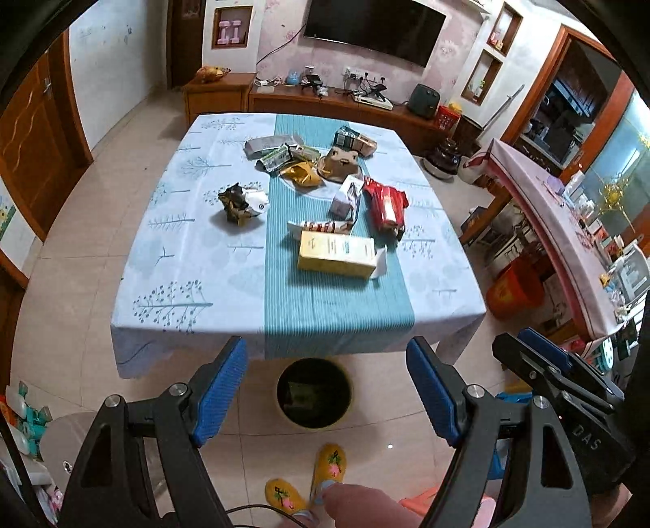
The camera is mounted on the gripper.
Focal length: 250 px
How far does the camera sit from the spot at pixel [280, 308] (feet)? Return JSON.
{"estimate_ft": 1.1}
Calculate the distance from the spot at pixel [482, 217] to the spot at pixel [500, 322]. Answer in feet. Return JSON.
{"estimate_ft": 2.1}
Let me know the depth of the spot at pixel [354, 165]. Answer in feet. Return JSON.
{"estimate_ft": 1.6}
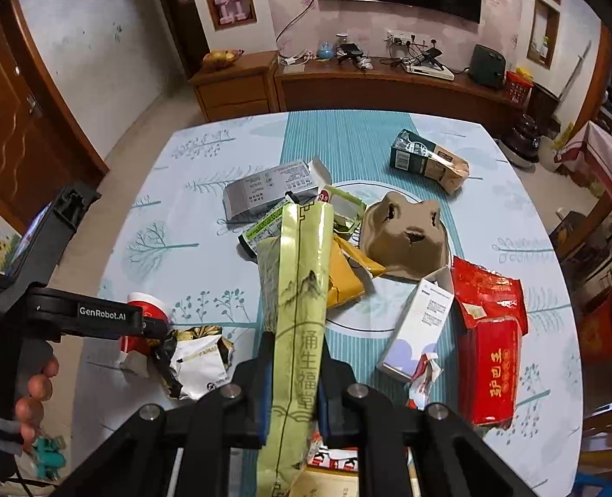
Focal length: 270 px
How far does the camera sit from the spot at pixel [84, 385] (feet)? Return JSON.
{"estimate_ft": 0.7}
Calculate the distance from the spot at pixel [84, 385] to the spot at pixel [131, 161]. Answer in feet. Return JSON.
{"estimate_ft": 6.5}
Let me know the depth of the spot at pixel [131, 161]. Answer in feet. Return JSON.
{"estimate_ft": 5.4}
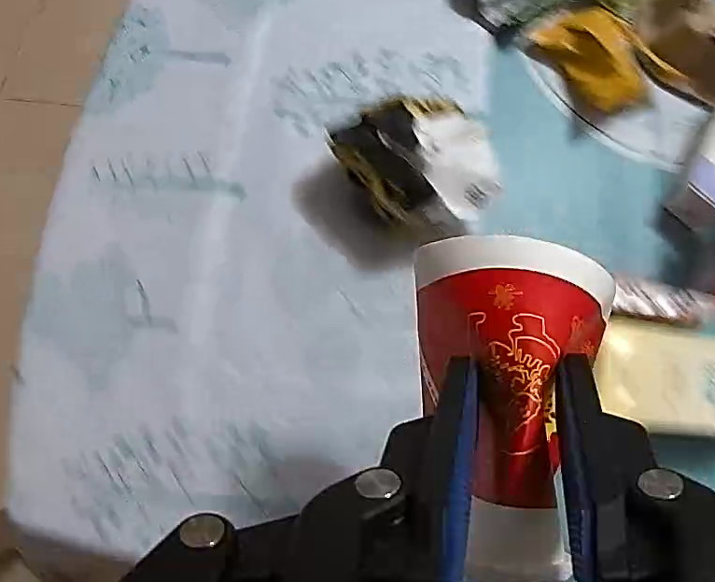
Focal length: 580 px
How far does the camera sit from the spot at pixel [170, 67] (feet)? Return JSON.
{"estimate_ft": 1.0}
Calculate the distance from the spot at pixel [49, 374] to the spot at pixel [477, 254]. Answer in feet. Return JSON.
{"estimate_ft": 0.8}
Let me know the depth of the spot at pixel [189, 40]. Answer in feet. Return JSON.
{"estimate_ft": 1.0}
